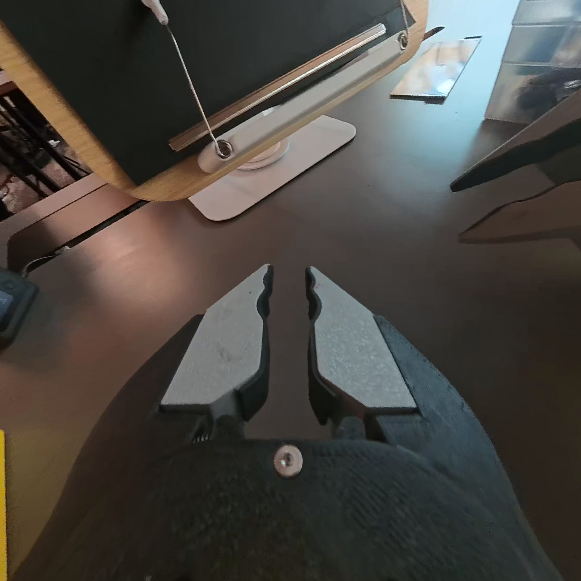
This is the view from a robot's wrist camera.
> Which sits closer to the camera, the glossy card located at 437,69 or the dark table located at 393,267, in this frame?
dark table
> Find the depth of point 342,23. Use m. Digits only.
0.201
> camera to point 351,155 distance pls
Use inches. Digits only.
11.5
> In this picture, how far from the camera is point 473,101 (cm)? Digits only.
30.1
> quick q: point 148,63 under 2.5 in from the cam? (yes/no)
no
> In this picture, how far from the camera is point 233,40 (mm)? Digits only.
170
